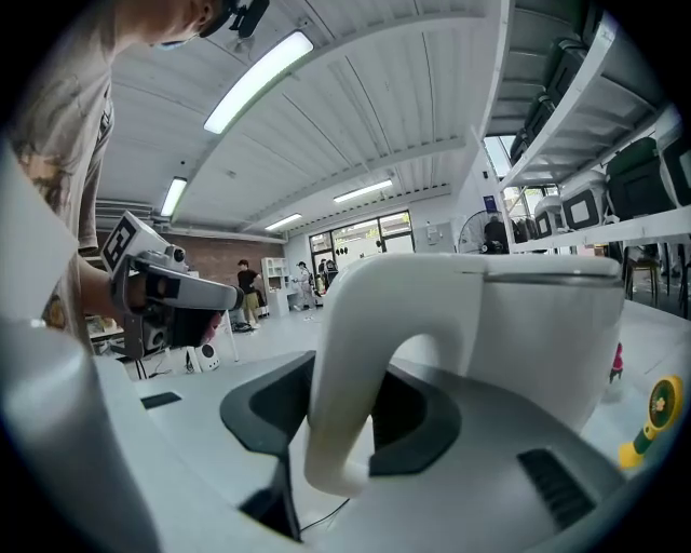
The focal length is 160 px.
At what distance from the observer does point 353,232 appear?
4636 mm

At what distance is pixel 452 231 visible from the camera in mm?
3321

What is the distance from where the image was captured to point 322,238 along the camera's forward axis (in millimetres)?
4949

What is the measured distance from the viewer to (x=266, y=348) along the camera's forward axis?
2.359 m

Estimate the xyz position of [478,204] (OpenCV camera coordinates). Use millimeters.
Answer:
(3269, -1660, 3152)

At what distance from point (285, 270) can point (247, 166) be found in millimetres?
3717

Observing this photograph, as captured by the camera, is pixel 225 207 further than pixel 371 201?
No

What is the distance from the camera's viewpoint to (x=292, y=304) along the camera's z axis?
5247 millimetres

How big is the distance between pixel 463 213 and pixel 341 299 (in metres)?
4.604

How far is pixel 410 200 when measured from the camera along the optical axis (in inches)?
151.49

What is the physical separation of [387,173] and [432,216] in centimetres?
166.3

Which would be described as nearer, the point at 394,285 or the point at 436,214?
the point at 394,285

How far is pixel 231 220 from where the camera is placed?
376.4cm

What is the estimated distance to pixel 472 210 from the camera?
323.0cm

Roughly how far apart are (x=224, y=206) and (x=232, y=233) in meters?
1.066

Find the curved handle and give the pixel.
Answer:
[348,412]

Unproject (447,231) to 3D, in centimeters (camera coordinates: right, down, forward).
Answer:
(236.4, -94.5, 334.3)

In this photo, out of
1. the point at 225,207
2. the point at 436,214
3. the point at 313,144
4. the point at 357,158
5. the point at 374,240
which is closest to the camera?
the point at 313,144
